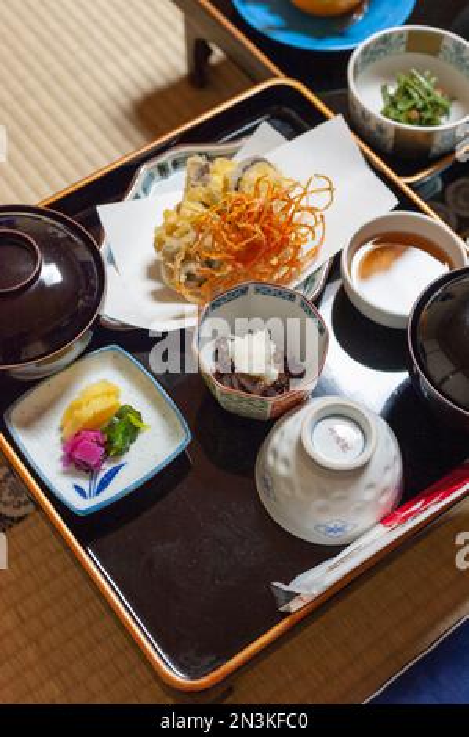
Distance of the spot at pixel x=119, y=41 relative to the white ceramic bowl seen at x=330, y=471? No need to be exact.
Roughly 0.71 metres in a straight line.
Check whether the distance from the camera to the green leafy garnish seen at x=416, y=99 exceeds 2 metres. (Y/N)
N
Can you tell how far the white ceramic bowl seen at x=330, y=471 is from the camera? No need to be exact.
I'd say 0.85 metres.
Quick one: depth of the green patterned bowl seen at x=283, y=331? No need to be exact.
Roughly 0.93 metres from the viewpoint.
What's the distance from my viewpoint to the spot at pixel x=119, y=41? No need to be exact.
Roughly 1.39 metres from the viewpoint.
